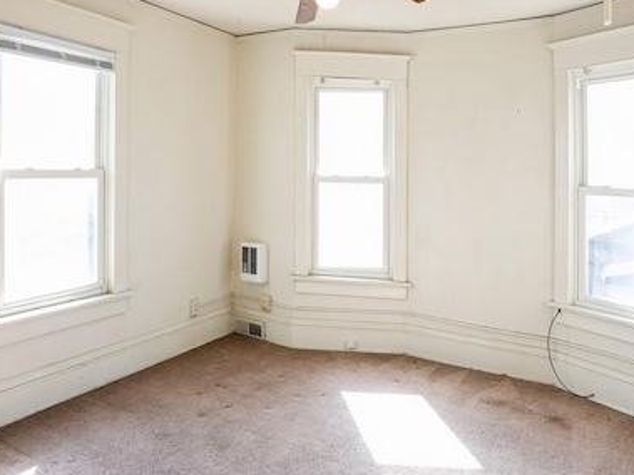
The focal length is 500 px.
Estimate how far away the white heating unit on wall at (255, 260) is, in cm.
401.6
